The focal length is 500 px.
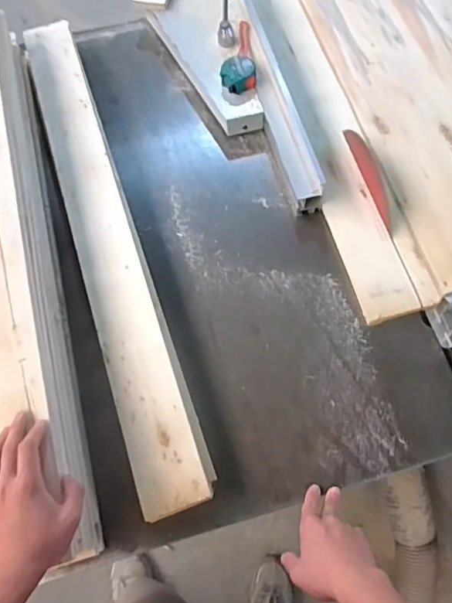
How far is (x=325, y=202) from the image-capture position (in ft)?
2.79

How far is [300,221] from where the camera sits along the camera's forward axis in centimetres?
85.6

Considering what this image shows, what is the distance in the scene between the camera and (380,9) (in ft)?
3.33

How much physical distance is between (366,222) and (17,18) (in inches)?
60.90

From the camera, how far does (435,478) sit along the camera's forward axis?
1118 millimetres

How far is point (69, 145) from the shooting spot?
2.776 ft

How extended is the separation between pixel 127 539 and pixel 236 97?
73.3cm

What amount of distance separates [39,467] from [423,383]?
1.782 ft

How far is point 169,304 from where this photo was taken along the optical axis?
2.591 ft

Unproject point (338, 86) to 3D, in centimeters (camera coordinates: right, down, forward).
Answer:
(21.4, -40.7, 94.0)

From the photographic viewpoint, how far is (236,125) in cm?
90.4

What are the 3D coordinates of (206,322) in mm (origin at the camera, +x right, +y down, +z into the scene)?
(-29, 34, 778)

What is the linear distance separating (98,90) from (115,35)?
145 mm

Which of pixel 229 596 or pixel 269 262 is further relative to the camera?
pixel 229 596

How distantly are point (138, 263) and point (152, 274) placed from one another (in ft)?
0.13

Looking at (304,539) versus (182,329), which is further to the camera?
(182,329)

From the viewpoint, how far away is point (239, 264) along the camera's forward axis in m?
0.83

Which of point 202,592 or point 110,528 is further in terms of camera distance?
point 202,592

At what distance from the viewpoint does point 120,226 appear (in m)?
0.79

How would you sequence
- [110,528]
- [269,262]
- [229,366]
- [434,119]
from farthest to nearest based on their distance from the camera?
[434,119]
[269,262]
[229,366]
[110,528]

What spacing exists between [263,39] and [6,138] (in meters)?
0.51

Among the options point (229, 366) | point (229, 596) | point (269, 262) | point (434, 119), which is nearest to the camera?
point (229, 366)

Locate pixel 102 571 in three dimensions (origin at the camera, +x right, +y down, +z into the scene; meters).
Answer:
(-0.299, 0.659, 1.212)
